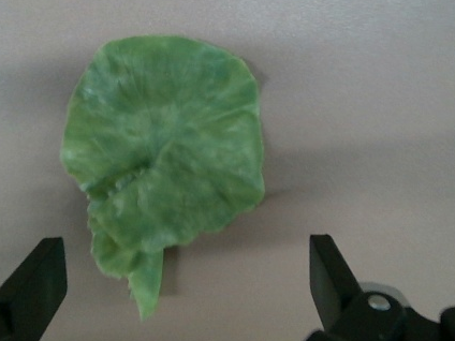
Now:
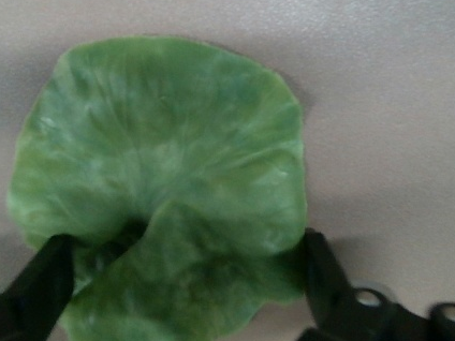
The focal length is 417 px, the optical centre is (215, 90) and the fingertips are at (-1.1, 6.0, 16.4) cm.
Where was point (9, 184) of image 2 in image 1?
[61, 131]
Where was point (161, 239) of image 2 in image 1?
[165, 167]
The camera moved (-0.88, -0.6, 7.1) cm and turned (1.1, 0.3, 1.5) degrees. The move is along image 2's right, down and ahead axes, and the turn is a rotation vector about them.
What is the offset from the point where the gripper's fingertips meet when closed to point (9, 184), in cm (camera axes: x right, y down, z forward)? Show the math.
In image 1: (61, 131)
Lens distortion: small
Without the rotation = (61, 131) rotated by (-1.1, -0.3, -1.5) degrees = (59, 143)
Shift in x = 59 - 9 = 50 px
Pixels from centre = 59 - 215 = -156 px
Depth = (focal length * move right - pixels from centre * move ahead) / shift = (417 * (-0.88) - (-156) * 7.1) / 50 = (-366.96 - (-1107.6)) / 50 = 740.64 / 50 = 14.8 cm
Right of the camera = (x - centre x) * depth / focal length = (9 - 215) * 14.8 / 417 = -7.3 cm
Down from the camera = (y - centre y) * depth / focal length = (184 - 90) * 14.8 / 417 = 3.3 cm
From the fingertips = (right, down, depth) - fingertips = (-7.3, 3.3, 14.8) - (-1.1, 6.0, 16.4) = (-6.2, -2.7, -1.6) cm
Between the fingers? no
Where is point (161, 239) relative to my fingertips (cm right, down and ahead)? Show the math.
In image 1: (165, 167)
Lens distortion: small
Without the rotation = (165, 167) rotated by (-1.1, -0.3, -1.5) degrees = (165, 177)
Shift in y = 177 - 239 = -62 px
Pixels from centre = 177 - 90 = 87 px
Depth = (focal length * move down - pixels from centre * move ahead) / shift = (417 * (-0.6) - 87 * 7.1) / (-62) = (-250.2 - 617.7) / (-62) = -867.9 / (-62) = 14.0 cm
Right of the camera = (x - centre x) * depth / focal length = (161 - 215) * 14.0 / 417 = -1.8 cm
Down from the camera = (y - centre y) * depth / focal length = (239 - 90) * 14.0 / 417 = 5.0 cm
From the fingertips = (right, down, depth) - fingertips = (-1.8, 5.0, 14.0) - (-1.1, 6.0, 16.4) = (-0.7, -1.0, -2.4) cm
Between the fingers? maybe
